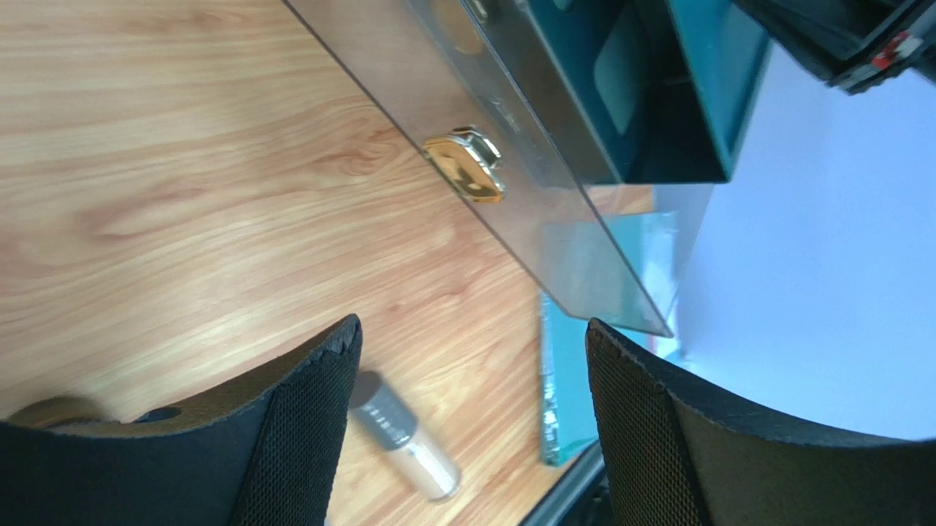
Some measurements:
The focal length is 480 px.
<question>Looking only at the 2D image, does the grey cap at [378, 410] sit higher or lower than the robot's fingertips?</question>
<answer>lower</answer>
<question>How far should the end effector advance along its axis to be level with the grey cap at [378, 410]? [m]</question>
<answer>0.036</answer>
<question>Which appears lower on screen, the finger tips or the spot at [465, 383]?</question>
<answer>the spot at [465, 383]</answer>
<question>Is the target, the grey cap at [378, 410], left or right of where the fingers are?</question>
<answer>left</answer>
